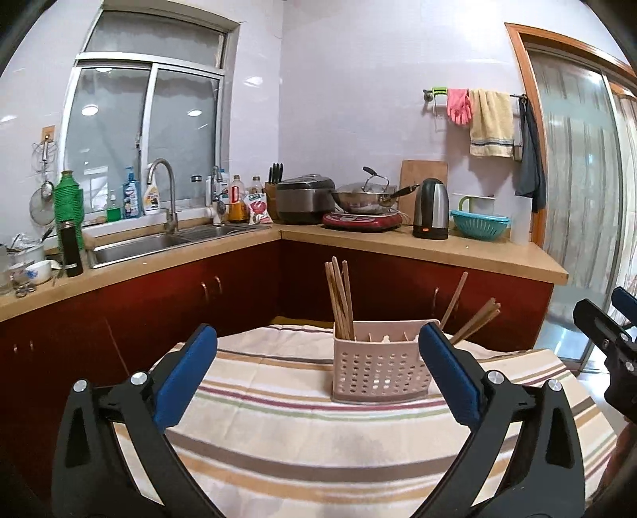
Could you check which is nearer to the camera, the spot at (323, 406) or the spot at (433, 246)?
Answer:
the spot at (323, 406)
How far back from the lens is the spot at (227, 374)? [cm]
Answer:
45.7 centimeters
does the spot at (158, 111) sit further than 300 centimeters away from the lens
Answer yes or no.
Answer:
no
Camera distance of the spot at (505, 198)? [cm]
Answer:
95.8 centimeters
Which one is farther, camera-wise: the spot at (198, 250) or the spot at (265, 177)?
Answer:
the spot at (265, 177)
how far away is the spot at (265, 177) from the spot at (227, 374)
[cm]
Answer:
124.9 centimeters
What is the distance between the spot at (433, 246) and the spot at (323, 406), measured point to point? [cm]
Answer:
62.1 centimeters
